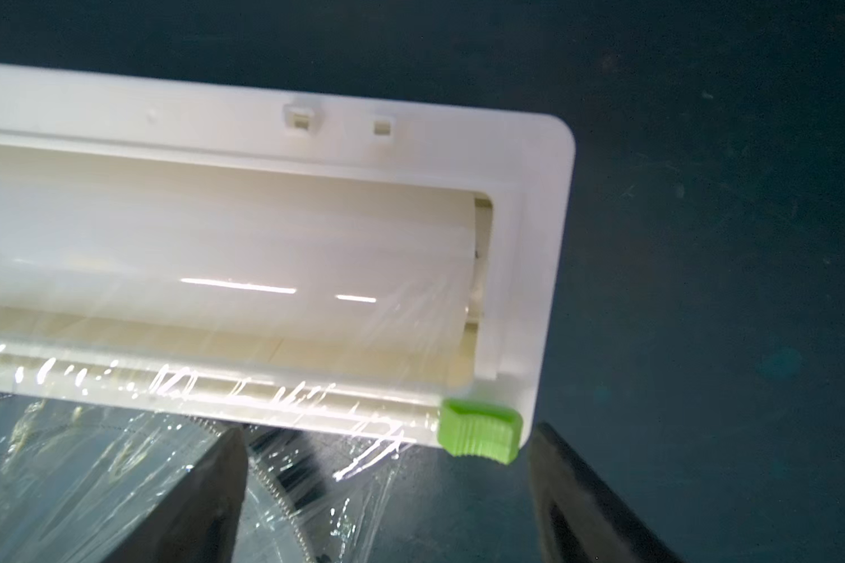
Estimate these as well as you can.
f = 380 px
[request] How far should the hand move laterally to line up with the long cream plastic dispenser box near x=201, y=157 (inches)?
[reply] Left by 2.2 inches
[request] What up/down adjustment of the end effector, in its own frame, centers it on the long cream plastic dispenser box near x=201, y=157 (inches)?
[reply] Up by 2.4 inches
